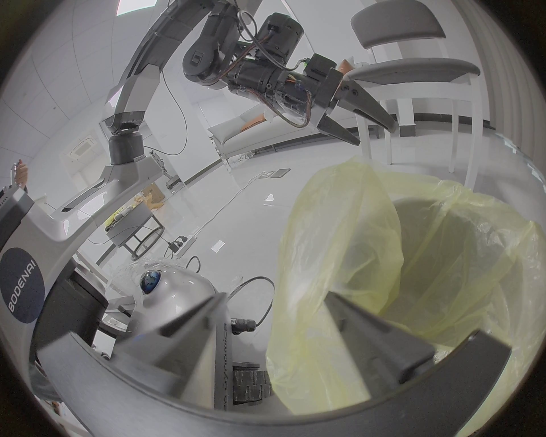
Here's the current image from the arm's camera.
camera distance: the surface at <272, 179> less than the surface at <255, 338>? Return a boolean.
False

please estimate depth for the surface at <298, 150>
About 1.519 m.

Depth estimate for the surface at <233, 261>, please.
About 0.568 m.

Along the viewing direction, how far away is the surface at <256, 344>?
About 0.294 m.

